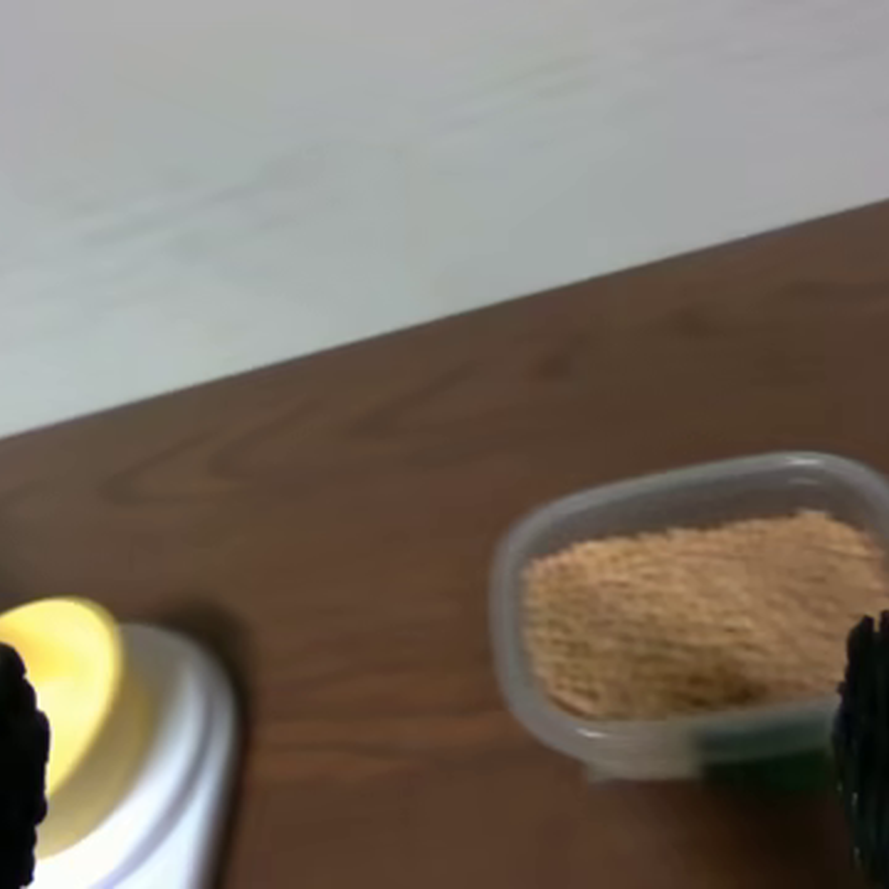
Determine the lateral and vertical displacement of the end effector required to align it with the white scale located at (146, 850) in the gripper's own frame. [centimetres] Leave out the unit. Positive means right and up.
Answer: -11.9, -23.1
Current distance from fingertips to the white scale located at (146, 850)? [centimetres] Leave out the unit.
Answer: 30.7
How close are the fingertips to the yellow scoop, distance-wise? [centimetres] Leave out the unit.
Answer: 33.9
